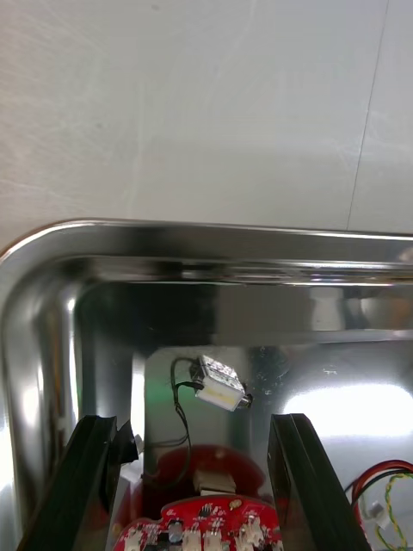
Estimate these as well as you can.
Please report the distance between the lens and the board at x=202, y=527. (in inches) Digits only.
6.3
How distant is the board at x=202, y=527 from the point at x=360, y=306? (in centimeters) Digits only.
13.0
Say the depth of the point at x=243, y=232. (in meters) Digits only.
0.110
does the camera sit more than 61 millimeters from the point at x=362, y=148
yep
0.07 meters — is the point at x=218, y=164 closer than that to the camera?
nope
